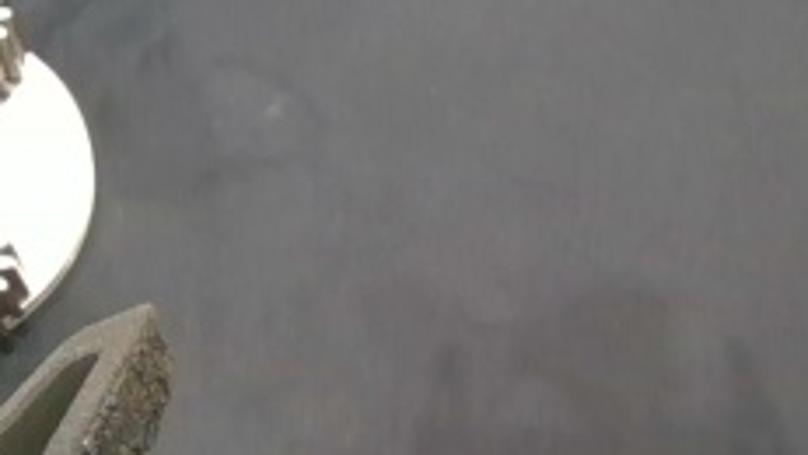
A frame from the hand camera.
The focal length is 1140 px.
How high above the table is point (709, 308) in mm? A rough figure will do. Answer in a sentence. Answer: Its height is 0 mm.
